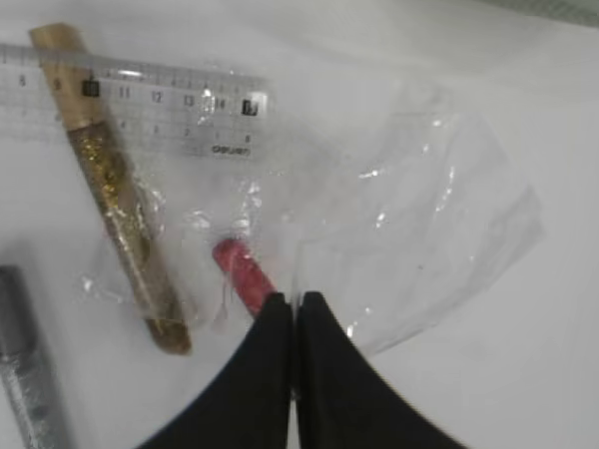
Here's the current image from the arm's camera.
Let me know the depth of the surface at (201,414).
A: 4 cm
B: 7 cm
B

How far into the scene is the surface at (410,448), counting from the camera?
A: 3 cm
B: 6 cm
B

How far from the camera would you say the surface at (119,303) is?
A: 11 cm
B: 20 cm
B

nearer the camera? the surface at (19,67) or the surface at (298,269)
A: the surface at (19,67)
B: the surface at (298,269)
A

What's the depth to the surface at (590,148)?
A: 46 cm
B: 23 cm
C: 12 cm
B

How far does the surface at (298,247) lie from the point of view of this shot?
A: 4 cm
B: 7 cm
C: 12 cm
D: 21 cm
D

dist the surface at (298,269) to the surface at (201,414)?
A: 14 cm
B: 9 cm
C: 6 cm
A

